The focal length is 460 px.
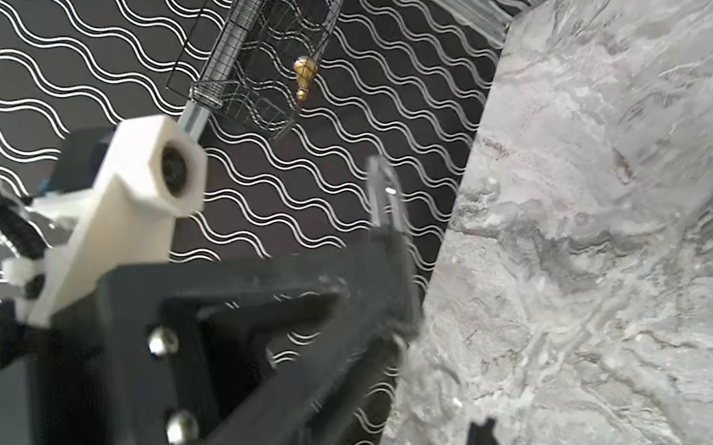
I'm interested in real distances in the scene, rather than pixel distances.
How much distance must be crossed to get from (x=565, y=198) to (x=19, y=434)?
490 millimetres

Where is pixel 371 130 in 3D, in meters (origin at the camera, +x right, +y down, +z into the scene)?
(0.026, -0.139, 0.728)

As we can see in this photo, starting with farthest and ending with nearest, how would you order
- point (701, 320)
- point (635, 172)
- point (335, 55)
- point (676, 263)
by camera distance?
point (335, 55) > point (635, 172) > point (676, 263) > point (701, 320)

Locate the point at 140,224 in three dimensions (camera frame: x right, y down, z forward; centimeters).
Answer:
(-8.0, 0.0, 18.0)

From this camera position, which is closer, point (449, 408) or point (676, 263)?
point (676, 263)

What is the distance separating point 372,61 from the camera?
2.405 ft

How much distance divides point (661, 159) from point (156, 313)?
0.43 meters

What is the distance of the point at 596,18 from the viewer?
545mm

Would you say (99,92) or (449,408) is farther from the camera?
(99,92)

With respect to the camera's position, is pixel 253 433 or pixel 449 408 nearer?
pixel 253 433

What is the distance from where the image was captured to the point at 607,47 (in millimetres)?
507

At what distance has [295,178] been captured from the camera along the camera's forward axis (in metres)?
0.68

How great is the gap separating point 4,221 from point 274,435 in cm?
13.1

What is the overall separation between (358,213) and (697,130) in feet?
1.49

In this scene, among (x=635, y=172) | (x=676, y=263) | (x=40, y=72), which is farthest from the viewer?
(x=40, y=72)

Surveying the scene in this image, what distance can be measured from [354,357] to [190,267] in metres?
0.05

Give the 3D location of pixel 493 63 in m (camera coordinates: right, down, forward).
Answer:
(0.255, -0.278, 0.821)

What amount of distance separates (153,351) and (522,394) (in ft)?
1.34

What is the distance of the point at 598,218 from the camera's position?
1.422ft

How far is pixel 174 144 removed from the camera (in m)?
0.19

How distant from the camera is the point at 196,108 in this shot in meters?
0.61

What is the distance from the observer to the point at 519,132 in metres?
0.61

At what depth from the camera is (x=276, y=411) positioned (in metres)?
0.12
